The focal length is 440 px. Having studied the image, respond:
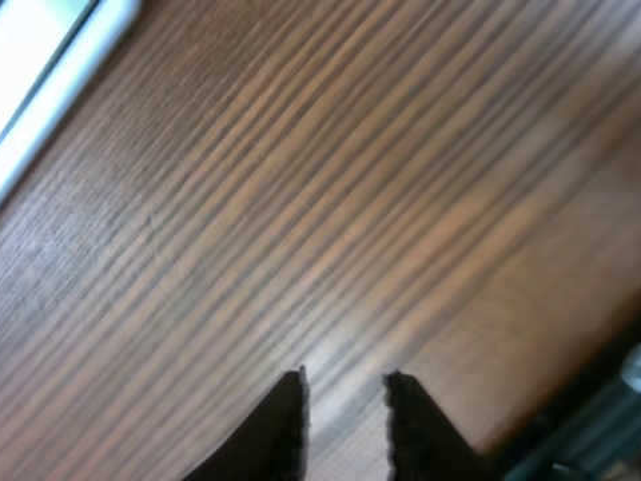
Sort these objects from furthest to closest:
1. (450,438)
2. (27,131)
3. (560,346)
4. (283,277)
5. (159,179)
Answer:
(560,346)
(283,277)
(159,179)
(27,131)
(450,438)

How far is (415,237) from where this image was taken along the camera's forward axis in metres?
0.185

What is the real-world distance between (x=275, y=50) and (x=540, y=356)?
195mm

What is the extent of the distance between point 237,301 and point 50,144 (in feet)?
0.286

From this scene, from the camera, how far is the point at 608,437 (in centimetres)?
22.3

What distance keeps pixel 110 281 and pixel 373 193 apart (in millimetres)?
109

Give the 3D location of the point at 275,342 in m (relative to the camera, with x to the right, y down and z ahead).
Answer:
(-0.019, 0.045, 0.195)

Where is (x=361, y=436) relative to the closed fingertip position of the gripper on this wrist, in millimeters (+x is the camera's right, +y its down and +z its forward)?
(14, 67, 126)

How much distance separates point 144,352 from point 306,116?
0.118 meters

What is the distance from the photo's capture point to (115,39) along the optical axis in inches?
5.38

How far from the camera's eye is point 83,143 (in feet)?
0.513

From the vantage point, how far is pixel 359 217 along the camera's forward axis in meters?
0.179

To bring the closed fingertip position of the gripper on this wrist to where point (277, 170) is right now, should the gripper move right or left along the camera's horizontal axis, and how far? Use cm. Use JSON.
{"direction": "left", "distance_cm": 2.3}

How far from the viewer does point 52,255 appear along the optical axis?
0.169 meters

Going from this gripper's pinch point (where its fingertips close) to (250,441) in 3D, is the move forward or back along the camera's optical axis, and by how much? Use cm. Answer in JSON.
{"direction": "back", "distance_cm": 3.0}

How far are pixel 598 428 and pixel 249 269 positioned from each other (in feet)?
0.674

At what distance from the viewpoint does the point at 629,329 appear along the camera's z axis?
8.50 inches

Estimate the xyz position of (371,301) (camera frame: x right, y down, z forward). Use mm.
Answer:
(23, 27, 194)

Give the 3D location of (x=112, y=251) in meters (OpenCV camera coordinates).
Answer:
(-0.079, 0.004, 0.171)

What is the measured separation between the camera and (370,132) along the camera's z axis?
16.7 cm

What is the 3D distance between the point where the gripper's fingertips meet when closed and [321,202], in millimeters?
94

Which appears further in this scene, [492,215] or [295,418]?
[492,215]

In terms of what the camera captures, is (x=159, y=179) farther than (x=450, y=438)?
Yes

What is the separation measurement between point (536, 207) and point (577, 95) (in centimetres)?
5.0

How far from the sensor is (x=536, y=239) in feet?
0.635

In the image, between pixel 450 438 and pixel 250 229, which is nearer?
pixel 450 438

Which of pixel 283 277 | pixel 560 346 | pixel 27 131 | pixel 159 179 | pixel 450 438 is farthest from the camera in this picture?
pixel 560 346
